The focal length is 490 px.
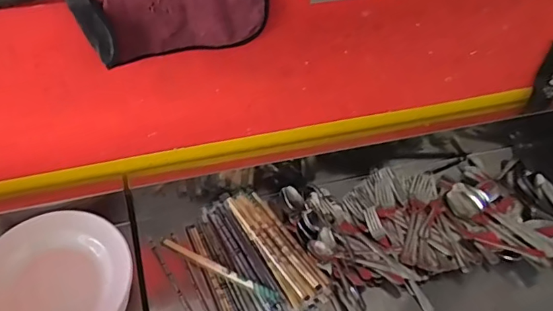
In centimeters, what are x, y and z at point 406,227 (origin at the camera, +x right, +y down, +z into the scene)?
(21.6, 12.0, 88.4)

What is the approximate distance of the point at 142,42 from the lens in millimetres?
632

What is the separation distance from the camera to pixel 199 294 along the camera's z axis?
0.775 meters

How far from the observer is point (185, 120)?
78.2 centimetres

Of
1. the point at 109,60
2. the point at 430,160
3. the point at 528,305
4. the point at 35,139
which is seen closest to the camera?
the point at 109,60

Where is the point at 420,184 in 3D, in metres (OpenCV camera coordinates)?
(0.256, 0.049, 0.933)

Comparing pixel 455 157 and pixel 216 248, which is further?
pixel 455 157

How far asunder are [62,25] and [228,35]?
223 mm

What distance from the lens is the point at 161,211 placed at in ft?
2.929

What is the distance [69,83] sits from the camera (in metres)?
0.658

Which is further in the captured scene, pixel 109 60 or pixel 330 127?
pixel 330 127

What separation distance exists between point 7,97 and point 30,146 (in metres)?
0.104

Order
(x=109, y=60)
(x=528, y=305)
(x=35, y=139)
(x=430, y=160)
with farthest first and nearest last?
(x=430, y=160) > (x=528, y=305) > (x=35, y=139) > (x=109, y=60)

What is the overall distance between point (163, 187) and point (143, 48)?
33.9 cm

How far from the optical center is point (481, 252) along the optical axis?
2.864 ft

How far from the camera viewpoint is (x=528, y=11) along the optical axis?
2.830 ft

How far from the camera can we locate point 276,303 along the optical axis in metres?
0.747

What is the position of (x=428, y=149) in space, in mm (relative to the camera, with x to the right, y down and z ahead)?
(308, -16, 1058)

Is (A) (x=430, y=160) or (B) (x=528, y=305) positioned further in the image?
(A) (x=430, y=160)

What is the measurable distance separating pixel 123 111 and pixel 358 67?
391mm

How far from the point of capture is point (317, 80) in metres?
0.820

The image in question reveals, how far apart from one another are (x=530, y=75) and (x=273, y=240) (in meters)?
0.592

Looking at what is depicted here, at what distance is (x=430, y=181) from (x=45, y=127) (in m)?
0.671
